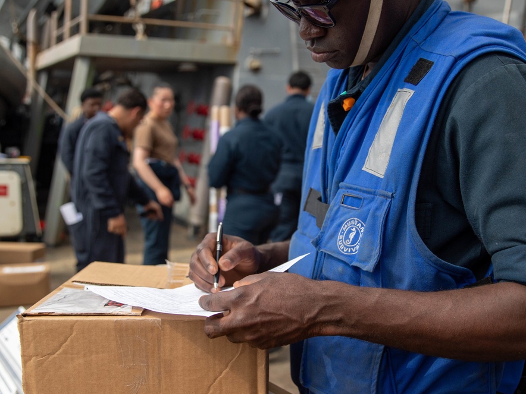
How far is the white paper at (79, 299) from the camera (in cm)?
110.3
